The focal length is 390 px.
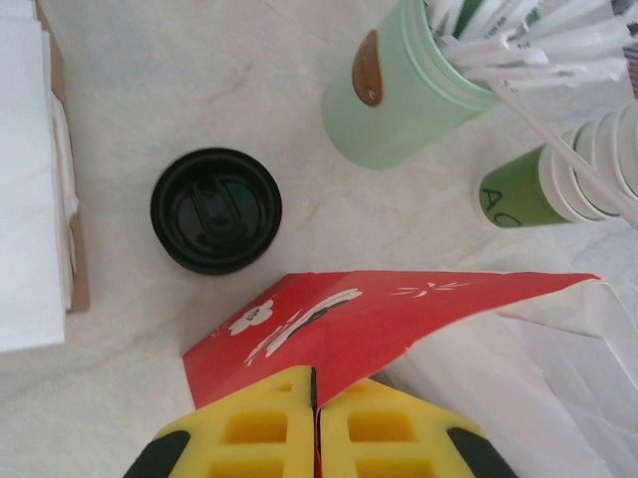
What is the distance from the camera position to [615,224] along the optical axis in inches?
20.13

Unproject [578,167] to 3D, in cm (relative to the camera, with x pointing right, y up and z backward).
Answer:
(13.3, 3.6, -19.4)

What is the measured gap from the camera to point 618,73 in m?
0.211

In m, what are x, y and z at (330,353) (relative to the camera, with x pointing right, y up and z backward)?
(0.004, -0.027, -0.092)

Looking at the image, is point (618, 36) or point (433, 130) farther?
point (433, 130)

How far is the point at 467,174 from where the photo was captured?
0.432m

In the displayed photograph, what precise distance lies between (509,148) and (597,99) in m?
0.197

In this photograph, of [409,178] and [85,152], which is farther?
[409,178]

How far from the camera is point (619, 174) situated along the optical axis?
27.8 cm

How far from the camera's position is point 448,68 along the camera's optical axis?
0.778 feet

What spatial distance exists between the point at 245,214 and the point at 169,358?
12.6cm

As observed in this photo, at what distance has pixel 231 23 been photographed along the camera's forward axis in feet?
1.172

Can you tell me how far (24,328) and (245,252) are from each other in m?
0.137

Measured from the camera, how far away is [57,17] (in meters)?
0.306

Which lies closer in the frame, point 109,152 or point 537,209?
point 109,152

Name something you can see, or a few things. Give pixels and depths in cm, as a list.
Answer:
- red bag [379,319]: 10.2 cm

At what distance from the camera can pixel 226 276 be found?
326mm

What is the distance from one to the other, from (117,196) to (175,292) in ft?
0.287
